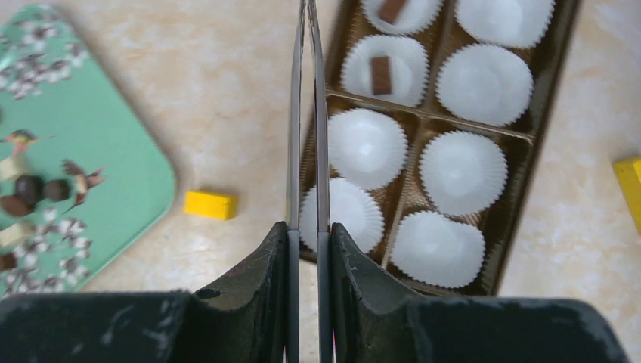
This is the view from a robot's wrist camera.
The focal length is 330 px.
Is the gap between the fingertips and the yellow block seen at [205, 204] smaller than 40 centimetres? True or false? -> True
Left or right of the claw is the green tray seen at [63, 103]? -> Left
What's the distance between the gripper's fingertips and the brown chocolate cube seen at [381, 71]? Report lengths in centimeters. No need to be exact. Write numbers in words. -> Twenty-three centimetres
Give me the depth of the green tray. Report lengths in centimeters. No need to be exact. Write numbers in words. -> Forty centimetres
